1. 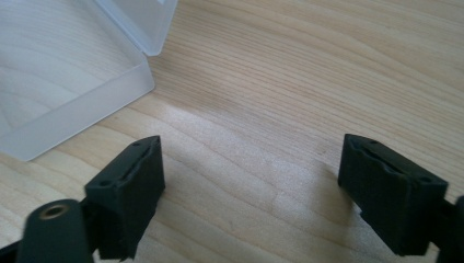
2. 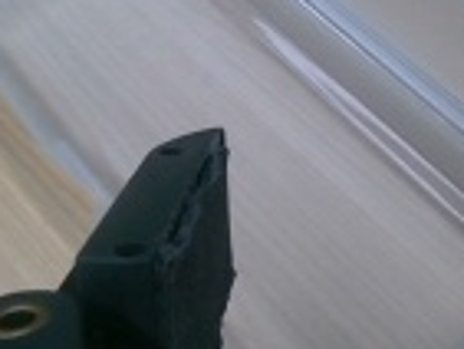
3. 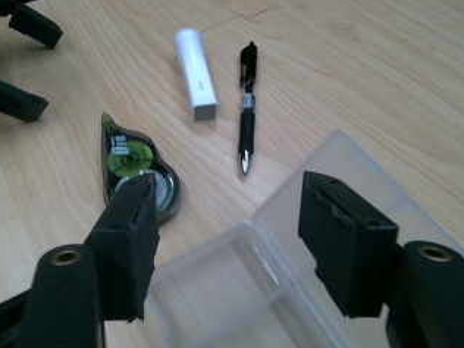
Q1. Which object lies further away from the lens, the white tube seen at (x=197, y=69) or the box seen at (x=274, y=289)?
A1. The white tube.

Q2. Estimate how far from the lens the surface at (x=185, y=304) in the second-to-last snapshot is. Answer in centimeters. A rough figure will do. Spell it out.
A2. Eight centimetres.

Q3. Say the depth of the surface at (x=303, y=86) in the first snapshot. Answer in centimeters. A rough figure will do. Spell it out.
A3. Thirteen centimetres.

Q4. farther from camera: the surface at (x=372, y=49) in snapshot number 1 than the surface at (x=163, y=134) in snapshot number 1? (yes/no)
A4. Yes.

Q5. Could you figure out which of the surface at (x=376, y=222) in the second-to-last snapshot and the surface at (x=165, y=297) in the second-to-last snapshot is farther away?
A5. The surface at (x=376, y=222) in the second-to-last snapshot.

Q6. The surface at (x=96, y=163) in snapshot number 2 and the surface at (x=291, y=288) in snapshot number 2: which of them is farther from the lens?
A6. The surface at (x=96, y=163) in snapshot number 2.

